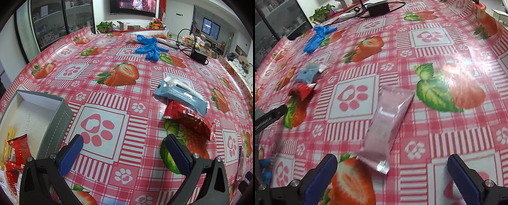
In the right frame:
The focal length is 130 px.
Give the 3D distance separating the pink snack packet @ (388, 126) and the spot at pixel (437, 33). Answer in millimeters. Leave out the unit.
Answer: 200
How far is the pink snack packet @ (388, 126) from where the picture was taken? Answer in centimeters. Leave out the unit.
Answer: 12.7
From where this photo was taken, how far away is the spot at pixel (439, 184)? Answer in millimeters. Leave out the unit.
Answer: 91
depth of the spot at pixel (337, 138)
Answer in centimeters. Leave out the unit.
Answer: 14.8
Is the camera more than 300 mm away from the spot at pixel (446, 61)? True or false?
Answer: false
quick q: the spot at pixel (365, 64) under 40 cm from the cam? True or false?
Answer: true
